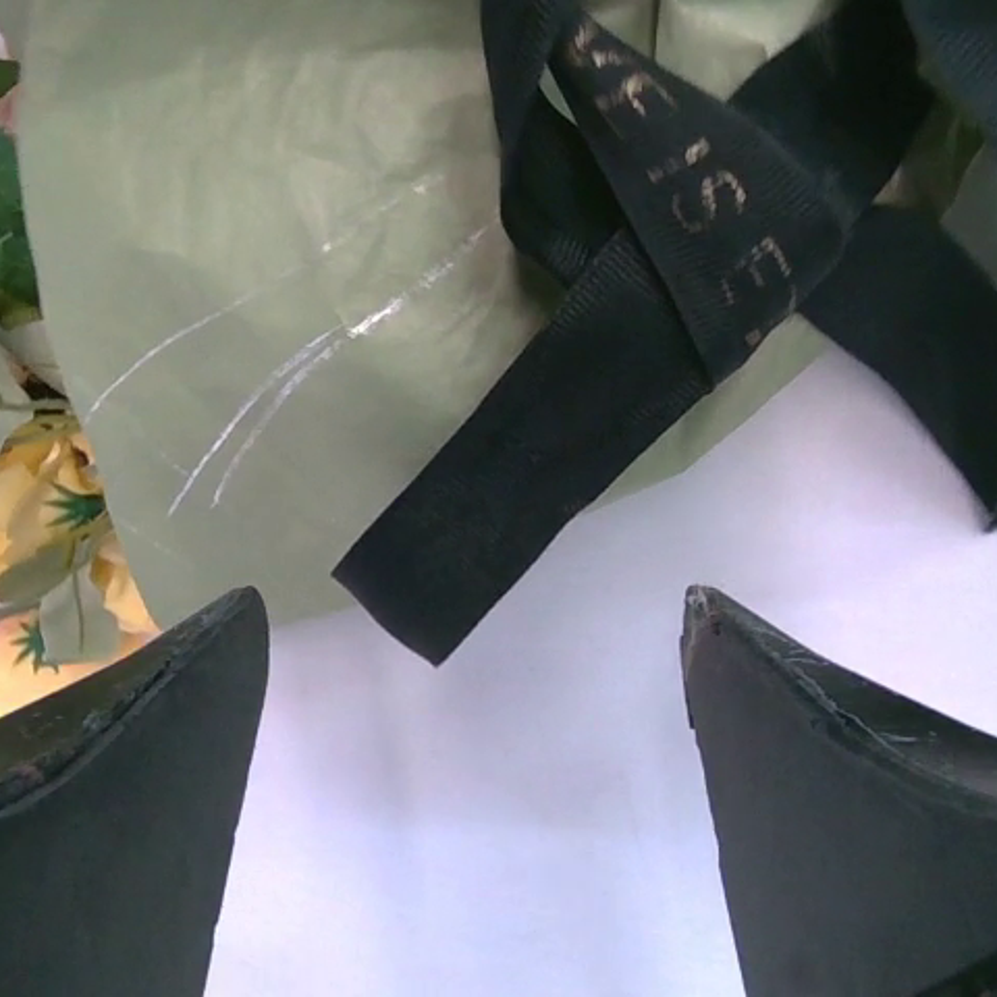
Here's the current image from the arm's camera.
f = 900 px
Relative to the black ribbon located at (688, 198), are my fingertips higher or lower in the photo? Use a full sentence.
The fingertips are lower in the photo.
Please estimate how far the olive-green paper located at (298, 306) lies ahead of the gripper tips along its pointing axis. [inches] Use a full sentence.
Looking down the gripper's axis, the fingertips are behind the olive-green paper located at (298, 306) by 1.8 inches.
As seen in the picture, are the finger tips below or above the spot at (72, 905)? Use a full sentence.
The finger tips appear above the spot at (72, 905) in the picture.
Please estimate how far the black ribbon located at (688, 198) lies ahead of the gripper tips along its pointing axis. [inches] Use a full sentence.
Looking down the gripper's axis, the fingertips are behind the black ribbon located at (688, 198) by 0.9 inches.
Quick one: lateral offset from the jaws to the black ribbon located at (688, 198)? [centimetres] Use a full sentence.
To be in line with the black ribbon located at (688, 198), the fingertips should slide 2.8 centimetres to the right.
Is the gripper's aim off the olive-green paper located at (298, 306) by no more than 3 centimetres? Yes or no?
No.
